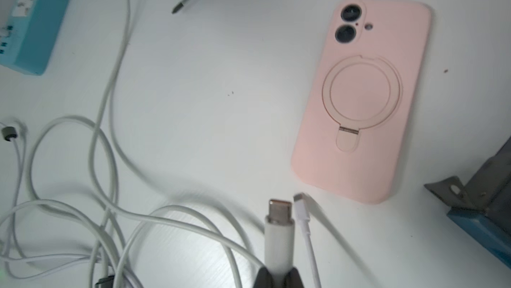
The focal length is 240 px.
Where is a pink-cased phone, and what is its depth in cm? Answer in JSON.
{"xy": [345, 154], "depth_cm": 18.5}
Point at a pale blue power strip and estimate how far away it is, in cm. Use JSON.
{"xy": [23, 51], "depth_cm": 30.5}
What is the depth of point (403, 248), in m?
0.170
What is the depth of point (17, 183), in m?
0.297
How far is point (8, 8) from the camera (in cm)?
39.9
